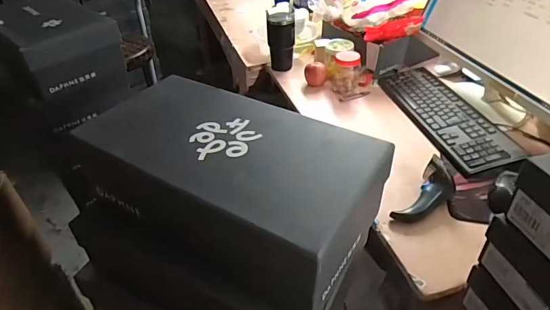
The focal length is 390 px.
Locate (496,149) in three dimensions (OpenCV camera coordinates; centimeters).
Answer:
(48.3, -1.3, 84.5)

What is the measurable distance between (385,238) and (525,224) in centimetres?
27.1

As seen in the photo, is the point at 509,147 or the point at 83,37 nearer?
the point at 83,37

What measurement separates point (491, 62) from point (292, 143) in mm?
753

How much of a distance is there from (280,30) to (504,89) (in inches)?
25.07

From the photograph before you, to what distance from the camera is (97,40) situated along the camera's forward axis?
682mm

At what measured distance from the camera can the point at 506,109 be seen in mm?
998

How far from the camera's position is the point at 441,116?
963mm

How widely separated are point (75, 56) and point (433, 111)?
32.22 inches

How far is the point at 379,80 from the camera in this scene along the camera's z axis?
115.9cm

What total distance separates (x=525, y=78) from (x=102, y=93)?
0.882 m

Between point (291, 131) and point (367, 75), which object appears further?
point (367, 75)

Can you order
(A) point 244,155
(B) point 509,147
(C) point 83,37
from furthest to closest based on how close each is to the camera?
(B) point 509,147
(C) point 83,37
(A) point 244,155

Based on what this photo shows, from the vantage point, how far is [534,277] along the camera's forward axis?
46.4 cm

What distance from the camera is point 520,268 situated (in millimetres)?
484

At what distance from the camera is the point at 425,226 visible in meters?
0.737

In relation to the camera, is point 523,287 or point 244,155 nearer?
point 244,155

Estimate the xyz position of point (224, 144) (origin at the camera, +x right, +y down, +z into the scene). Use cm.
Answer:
(-5.0, -1.1, 38.3)

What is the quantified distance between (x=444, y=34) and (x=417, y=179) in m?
0.451

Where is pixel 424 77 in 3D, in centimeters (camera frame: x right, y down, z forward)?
(42.9, -22.4, 111.2)

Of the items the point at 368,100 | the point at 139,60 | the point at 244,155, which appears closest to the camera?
the point at 244,155

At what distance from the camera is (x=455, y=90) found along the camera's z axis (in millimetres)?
1075

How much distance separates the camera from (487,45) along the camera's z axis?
924 millimetres
